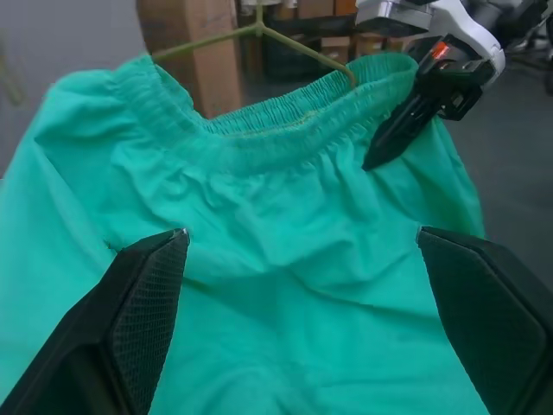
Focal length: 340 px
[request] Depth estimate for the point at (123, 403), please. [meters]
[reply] 0.064 m or so.
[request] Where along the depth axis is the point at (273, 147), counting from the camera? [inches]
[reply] Close to 9.6 in.
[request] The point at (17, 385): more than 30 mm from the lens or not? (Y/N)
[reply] Y.
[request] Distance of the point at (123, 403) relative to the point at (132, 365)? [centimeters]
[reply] Somewhere around 0.7 cm.
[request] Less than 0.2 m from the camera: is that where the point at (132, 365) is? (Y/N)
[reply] Y.
